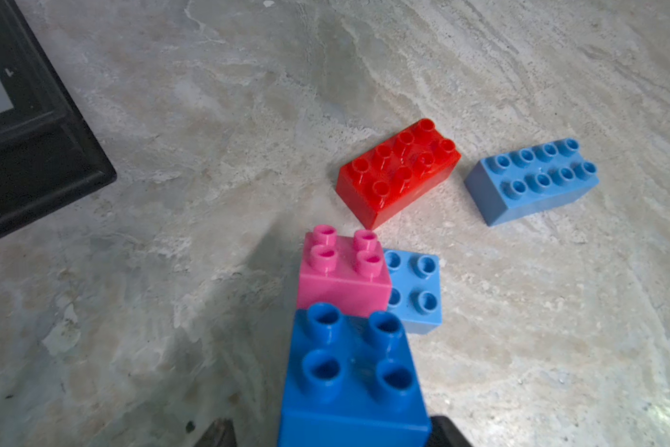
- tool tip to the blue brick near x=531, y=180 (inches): 6.2
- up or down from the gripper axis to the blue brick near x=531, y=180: up
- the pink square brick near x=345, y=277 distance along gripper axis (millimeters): 26
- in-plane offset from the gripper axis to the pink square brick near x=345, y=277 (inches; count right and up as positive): [0.2, 1.3]
